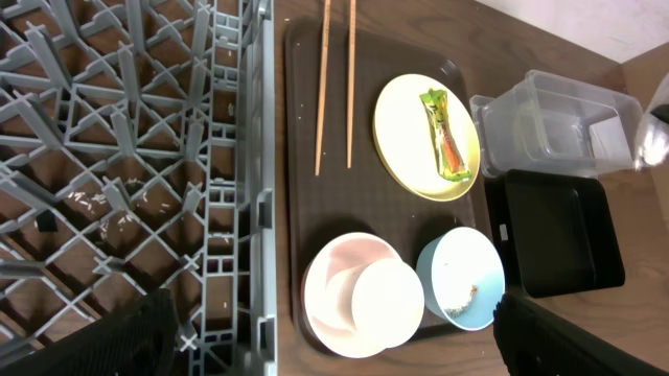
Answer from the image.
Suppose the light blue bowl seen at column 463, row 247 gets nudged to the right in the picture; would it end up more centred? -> no
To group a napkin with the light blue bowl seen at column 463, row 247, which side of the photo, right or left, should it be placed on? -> right
